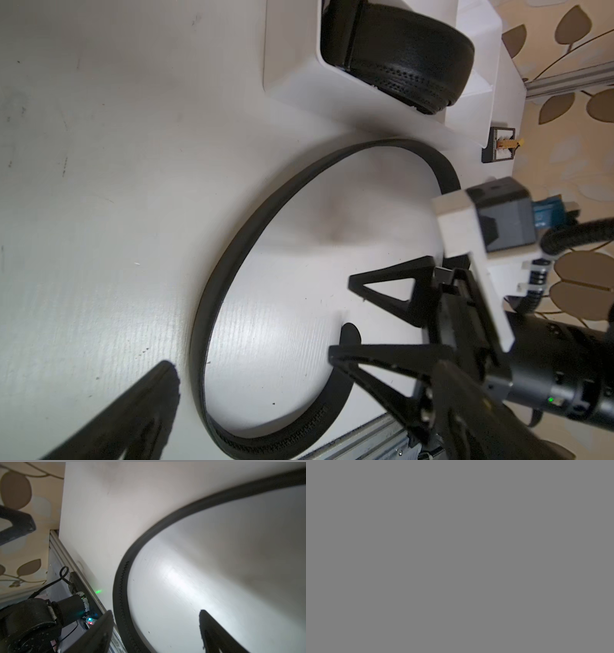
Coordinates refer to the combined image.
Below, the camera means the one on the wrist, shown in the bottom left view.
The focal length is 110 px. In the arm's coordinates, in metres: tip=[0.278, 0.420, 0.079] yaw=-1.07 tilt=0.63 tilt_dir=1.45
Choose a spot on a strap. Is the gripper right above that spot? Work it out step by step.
Strap: pixel (122, 607)
Where the gripper would land: (180, 588)
Gap right in the picture: about -0.118 m
Gap up in the picture: about -0.062 m
Picture right, in the arm's axes = (cos(yaw), sin(yaw)) = (cos(-1.07), sin(-1.07)) = (0.480, -0.877)
Picture up, in the arm's axes = (-sin(yaw), cos(yaw)) = (0.877, 0.480)
Move = gap right * picture right + gap up * picture up = -0.118 * (0.480, -0.877) + (-0.062) * (0.877, 0.480) = (-0.111, 0.074) m
Goal = tip + move = (0.278, 0.420) + (-0.111, 0.074) = (0.167, 0.494) m
Length of the move = sqrt((-0.111)^2 + 0.074^2) = 0.133 m
Lined up (within 0.02 m)? 0.133 >= 0.02, so no
